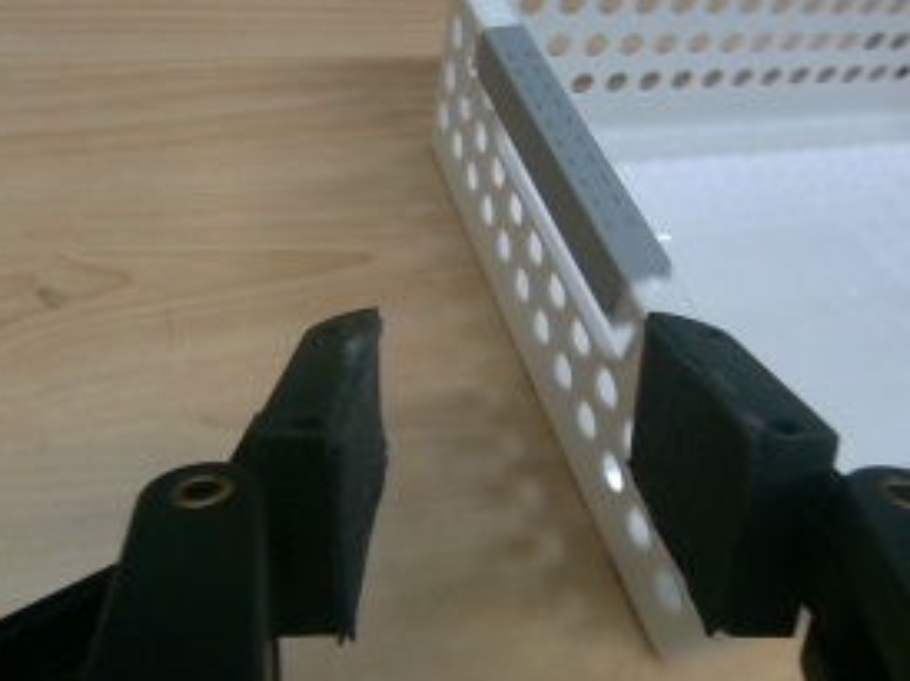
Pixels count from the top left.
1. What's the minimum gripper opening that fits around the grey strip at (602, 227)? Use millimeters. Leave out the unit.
14
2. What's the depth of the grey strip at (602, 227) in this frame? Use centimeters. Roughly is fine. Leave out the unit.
14
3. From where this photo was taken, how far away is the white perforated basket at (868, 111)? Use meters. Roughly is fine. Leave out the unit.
0.33
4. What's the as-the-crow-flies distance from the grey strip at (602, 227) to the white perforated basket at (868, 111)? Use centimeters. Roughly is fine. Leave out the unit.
27
